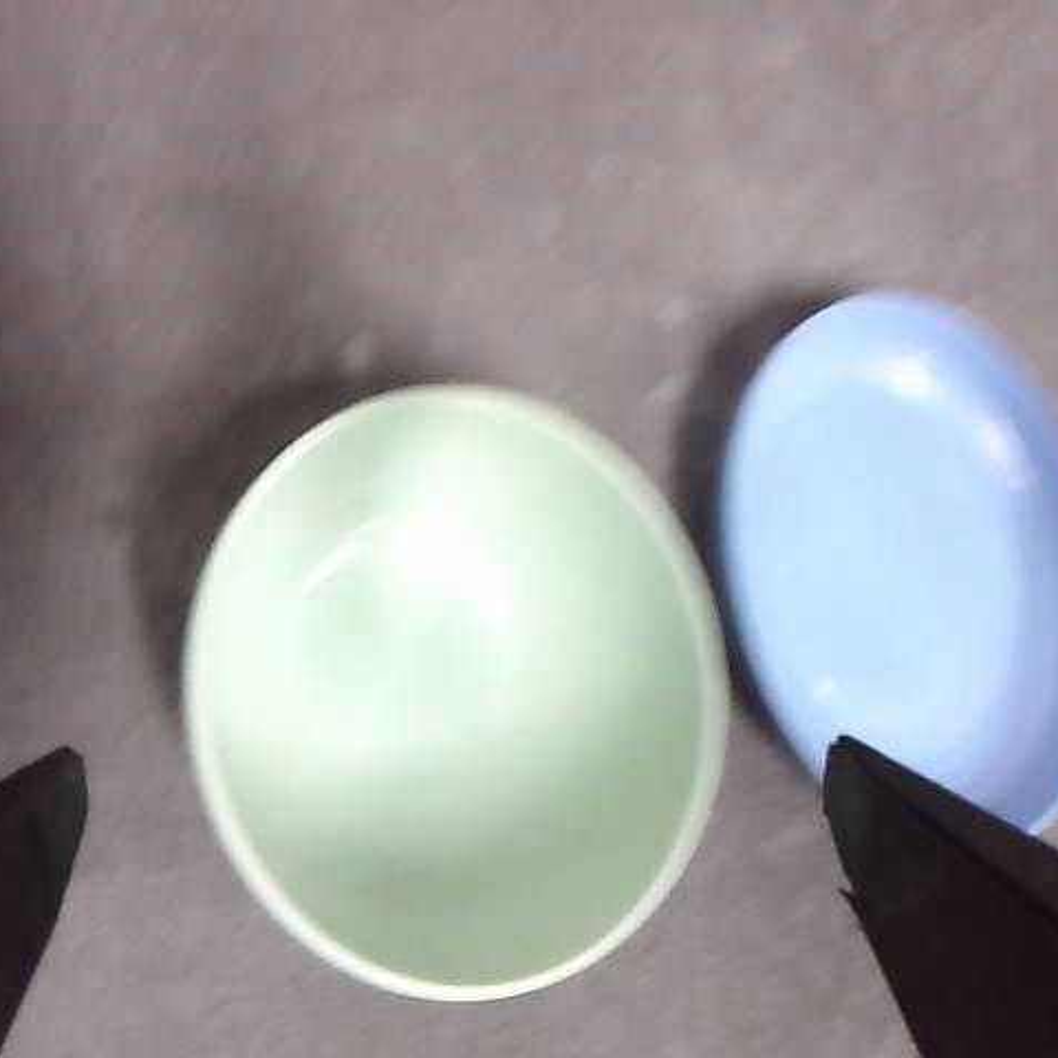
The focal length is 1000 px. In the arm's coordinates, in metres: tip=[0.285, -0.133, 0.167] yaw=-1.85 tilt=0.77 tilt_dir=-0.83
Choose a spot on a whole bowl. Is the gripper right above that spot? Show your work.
Whole bowl: pixel (455, 691)
Where the gripper would land: (195, 797)
Error right in the image ~ 0.069 m
Error up in the image ~ 0.028 m
Image right, in the arm's axes = (cos(yaw), sin(yaw)) = (cos(-1.85), sin(-1.85)) = (-0.276, -0.961)
Image up, in the arm's axes = (-sin(yaw), cos(yaw)) = (0.961, -0.276)
Move = error right * image right + error up * image up = 0.069 * (-0.276, -0.961) + 0.028 * (0.961, -0.276) = (0.008, -0.074) m
Goal = tip + move = (0.285, -0.133) + (0.008, -0.074) = (0.293, -0.207) m
Length of the move = sqrt(0.008**2 + (-0.074)**2) = 0.074 m
Lined up (within 0.02 m)? 0.074 >= 0.02, so no
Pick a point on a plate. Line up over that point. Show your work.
Plate: pixel (922, 558)
Where the gripper would land: (195, 797)
Error right in the image ~ 0.270 m
Error up in the image ~ 0.089 m
Image right, in the arm's axes = (cos(yaw), sin(yaw)) = (cos(-1.85), sin(-1.85)) = (-0.276, -0.961)
Image up, in the arm's axes = (-sin(yaw), cos(yaw)) = (0.961, -0.276)
Move = error right * image right + error up * image up = 0.270 * (-0.276, -0.961) + 0.089 * (0.961, -0.276) = (0.011, -0.284) m
Goal = tip + move = (0.285, -0.133) + (0.011, -0.284) = (0.296, -0.417) m
Length of the move = sqrt(0.011**2 + (-0.284)**2) = 0.284 m
Lined up already (within 0.02 m)? 0.284 >= 0.02, so no
